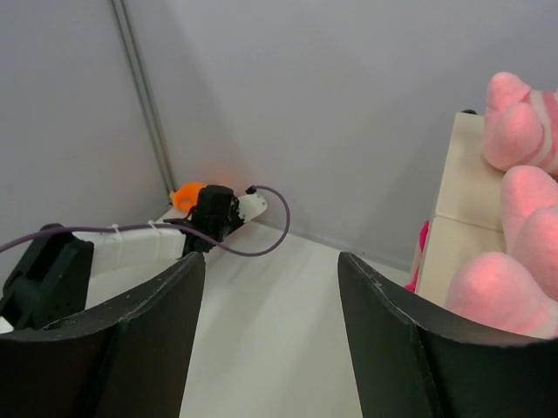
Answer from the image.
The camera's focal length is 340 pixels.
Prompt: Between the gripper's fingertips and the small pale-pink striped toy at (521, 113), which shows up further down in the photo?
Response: the gripper's fingertips

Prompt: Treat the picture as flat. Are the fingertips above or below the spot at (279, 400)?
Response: above

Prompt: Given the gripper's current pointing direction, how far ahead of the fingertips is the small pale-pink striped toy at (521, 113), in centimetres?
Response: 15.7

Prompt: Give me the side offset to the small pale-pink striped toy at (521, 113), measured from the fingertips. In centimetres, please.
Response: right 20.2

